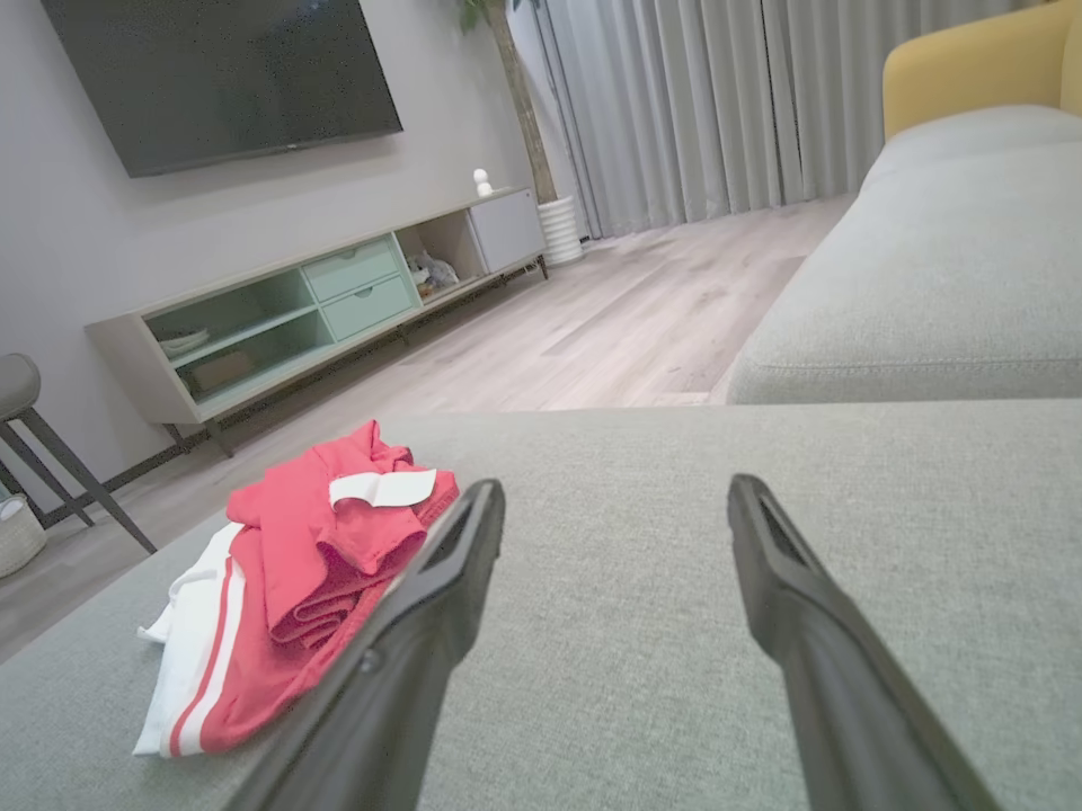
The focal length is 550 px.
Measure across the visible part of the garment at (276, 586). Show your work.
True span: about 22.0 cm
Endpoints: (152, 753), (384, 444)
Span in the image = sqrt((384 - 152)^2 + (753 - 444)^2) = 386 px
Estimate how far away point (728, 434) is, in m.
0.361
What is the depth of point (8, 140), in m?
1.463
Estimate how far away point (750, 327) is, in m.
1.628
